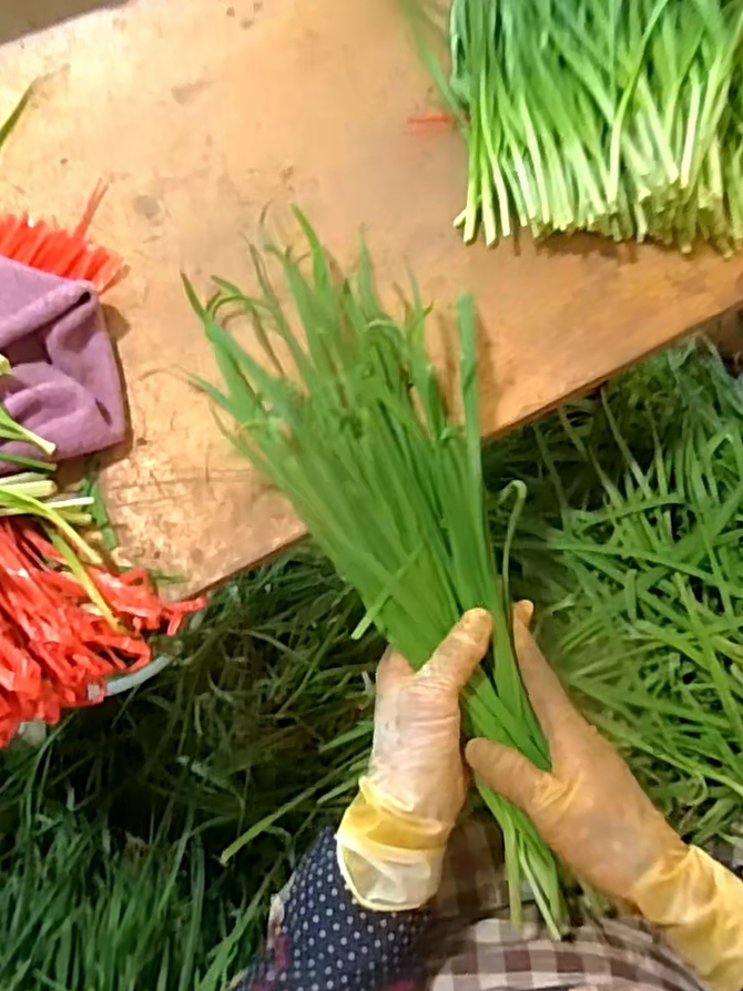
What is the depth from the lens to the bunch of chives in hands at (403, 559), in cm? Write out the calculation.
Edge pixels: (185, 277), (567, 922)
True size across the line of sight ≈ 43.4 cm
Apparent size = sqrt((567 - 185)^2 + (922 - 277)^2) = 750 px
Focal length ≈ 700 px
Distance = focal length * true size / apparent size = 700 * 43.4 / 750 = 40.5 cm
